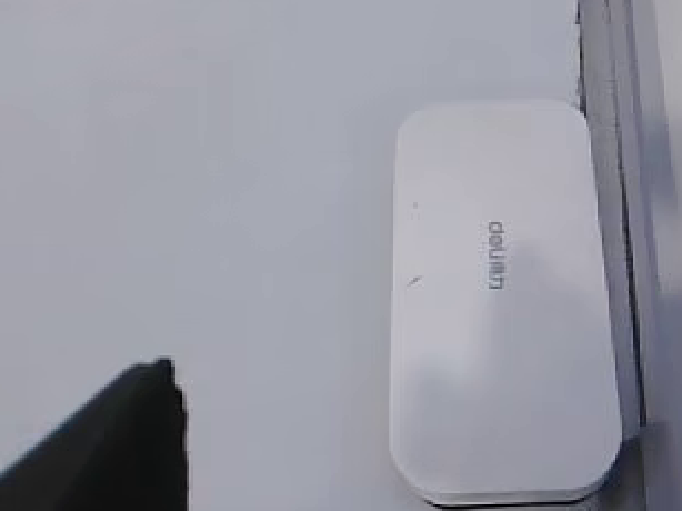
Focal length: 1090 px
- object width the white eraser (cm): 6.2
- the white eraser range from camera (cm): 29.3
